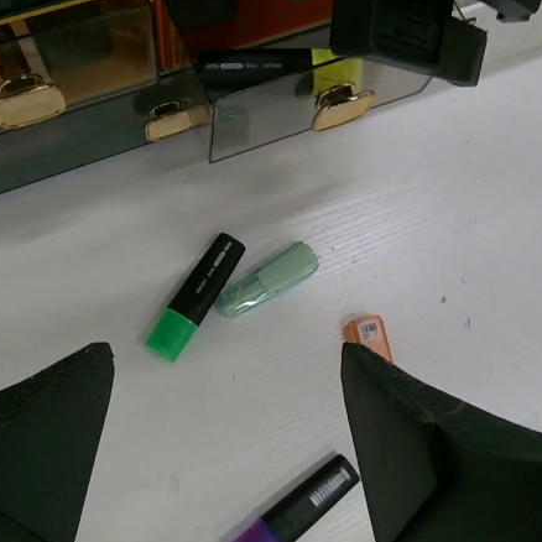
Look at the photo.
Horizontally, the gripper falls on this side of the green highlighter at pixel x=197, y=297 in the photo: right
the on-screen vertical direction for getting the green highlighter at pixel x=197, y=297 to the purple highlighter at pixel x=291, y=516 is down
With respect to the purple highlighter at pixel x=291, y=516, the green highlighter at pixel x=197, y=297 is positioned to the left in the frame.
